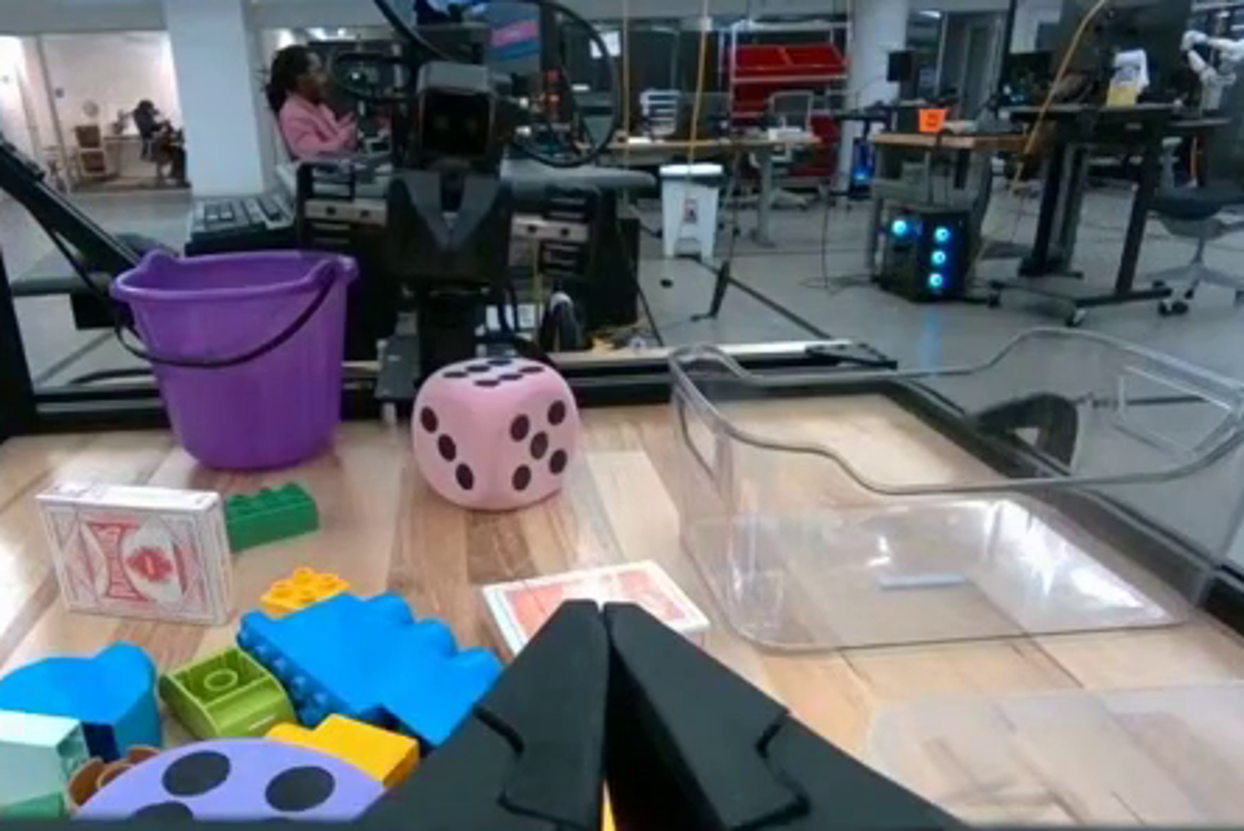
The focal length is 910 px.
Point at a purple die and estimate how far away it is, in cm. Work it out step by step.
Location: (216, 782)
Edges: (112, 782), (367, 777)
Apparent span = sqrt((367 - 112)^2 + (782 - 777)^2) = 255 px
True span: about 6.5 cm
Distance = focal length * true span / apparent span = 910 * 6.5 / 255 = 23.2 cm
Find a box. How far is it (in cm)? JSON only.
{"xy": [141, 552], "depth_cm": 44.9}
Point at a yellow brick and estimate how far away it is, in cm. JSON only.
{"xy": [378, 748], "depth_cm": 31.8}
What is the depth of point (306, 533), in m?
0.55
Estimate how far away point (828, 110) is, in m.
5.17
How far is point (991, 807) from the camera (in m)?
0.33
